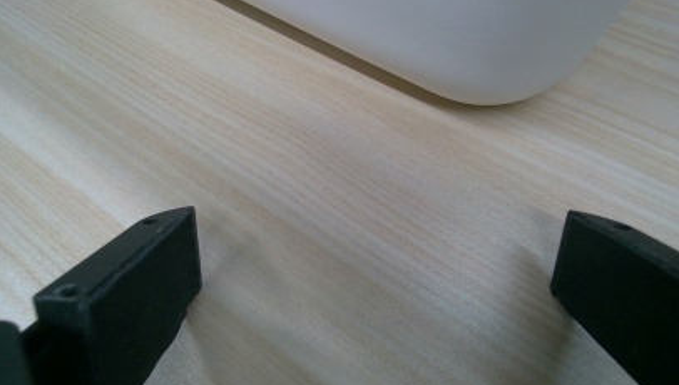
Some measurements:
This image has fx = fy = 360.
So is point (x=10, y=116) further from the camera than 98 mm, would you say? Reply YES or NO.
YES

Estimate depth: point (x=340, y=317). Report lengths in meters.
0.106 m

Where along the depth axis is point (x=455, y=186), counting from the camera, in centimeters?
12.4 cm

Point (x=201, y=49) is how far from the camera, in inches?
6.1 in

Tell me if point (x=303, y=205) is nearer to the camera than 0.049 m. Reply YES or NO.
NO

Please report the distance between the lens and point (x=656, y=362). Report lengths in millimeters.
64 mm

